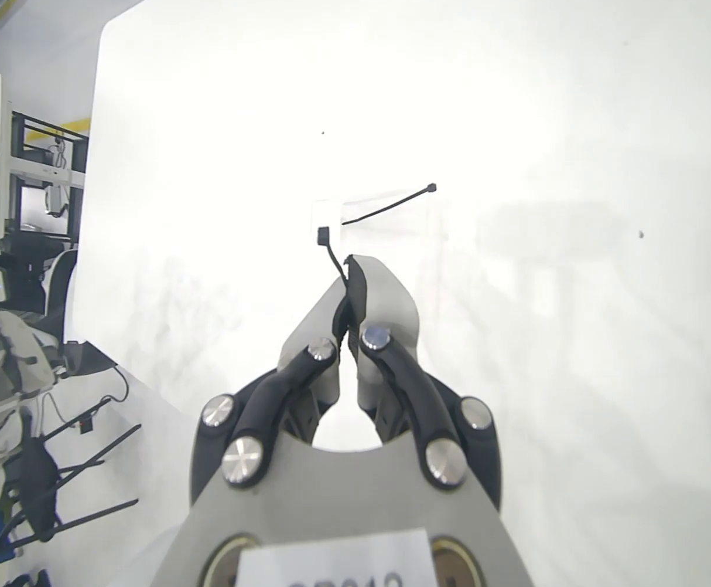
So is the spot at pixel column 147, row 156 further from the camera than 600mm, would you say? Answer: nope
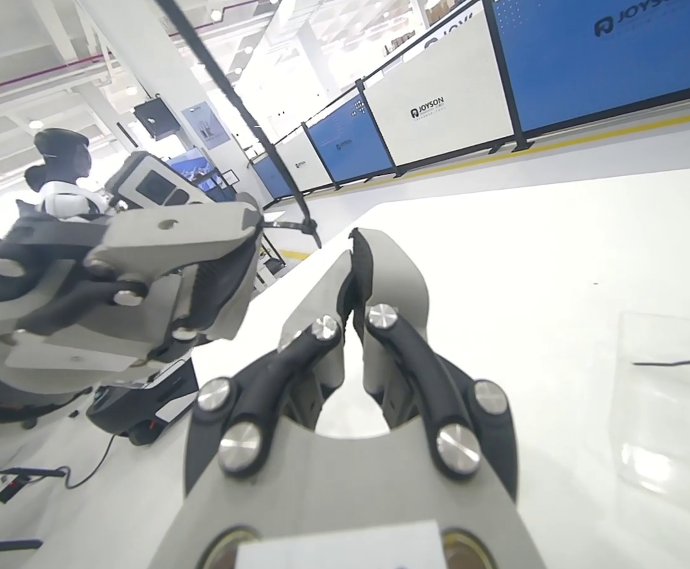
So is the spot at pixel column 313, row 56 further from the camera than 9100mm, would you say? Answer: nope
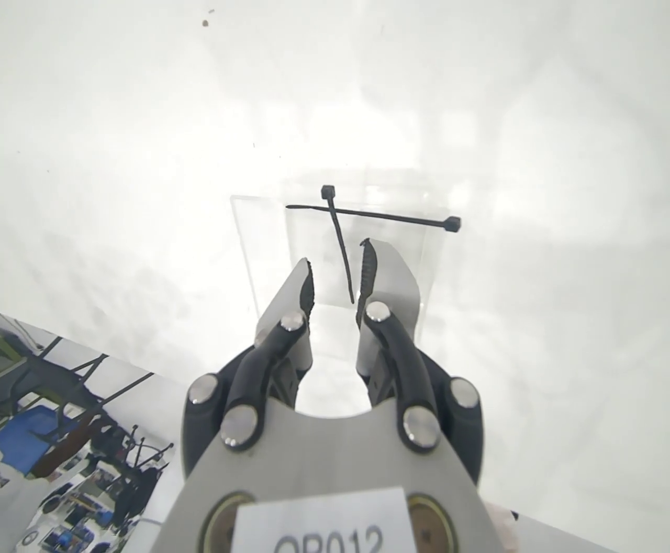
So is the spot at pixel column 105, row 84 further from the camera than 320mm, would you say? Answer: nope
